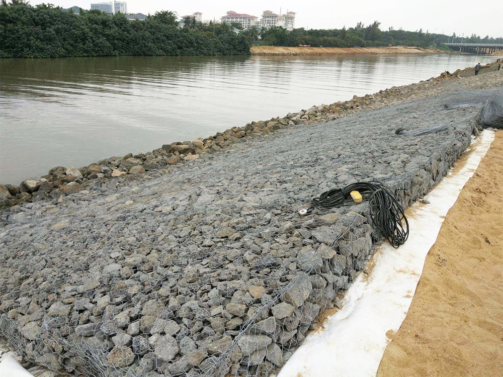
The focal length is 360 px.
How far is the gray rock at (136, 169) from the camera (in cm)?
902.3
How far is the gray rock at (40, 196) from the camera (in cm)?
774.2
